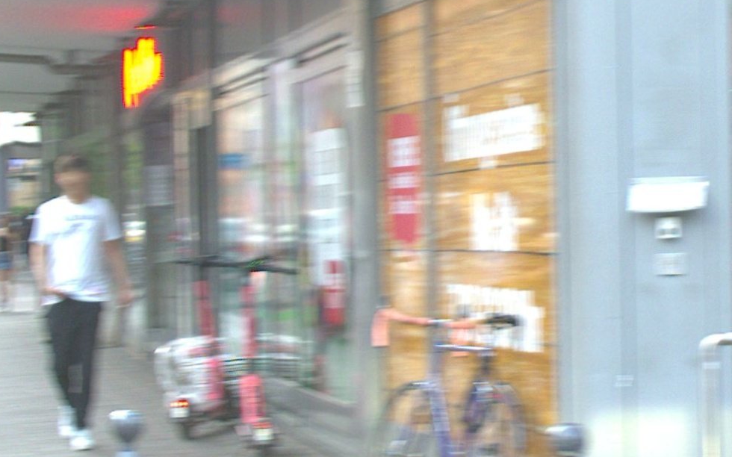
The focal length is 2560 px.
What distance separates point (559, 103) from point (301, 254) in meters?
7.11

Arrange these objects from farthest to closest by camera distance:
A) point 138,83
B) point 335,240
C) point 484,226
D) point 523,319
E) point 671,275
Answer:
point 138,83, point 335,240, point 484,226, point 523,319, point 671,275

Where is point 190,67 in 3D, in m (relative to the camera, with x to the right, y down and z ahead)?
(-1.63, -1.49, 23.90)

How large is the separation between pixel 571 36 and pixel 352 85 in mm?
5100

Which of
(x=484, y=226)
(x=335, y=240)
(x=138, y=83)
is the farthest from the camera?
(x=138, y=83)

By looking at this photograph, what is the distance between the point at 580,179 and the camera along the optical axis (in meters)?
9.99

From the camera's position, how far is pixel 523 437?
11.0 metres

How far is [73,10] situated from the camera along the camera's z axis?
2511cm

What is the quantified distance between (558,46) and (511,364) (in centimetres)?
148

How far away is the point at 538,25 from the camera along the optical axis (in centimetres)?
1074

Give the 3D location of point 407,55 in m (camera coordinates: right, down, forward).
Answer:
(0.22, -0.91, 13.58)

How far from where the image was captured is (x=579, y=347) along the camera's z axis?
33.0ft

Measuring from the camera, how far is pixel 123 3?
24.0 meters

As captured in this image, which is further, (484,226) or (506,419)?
(484,226)

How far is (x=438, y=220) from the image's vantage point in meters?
12.7

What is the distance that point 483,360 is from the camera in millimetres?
11900

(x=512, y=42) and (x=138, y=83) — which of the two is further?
(x=138, y=83)

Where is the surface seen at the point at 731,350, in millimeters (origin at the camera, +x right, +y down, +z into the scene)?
(1227, 406, 8552)

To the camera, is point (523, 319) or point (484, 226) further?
point (484, 226)

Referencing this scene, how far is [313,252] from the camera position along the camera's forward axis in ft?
53.9

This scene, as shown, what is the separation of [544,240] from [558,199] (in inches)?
11.3

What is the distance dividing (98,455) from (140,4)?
8.59 meters

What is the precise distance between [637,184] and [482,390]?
2.47 m
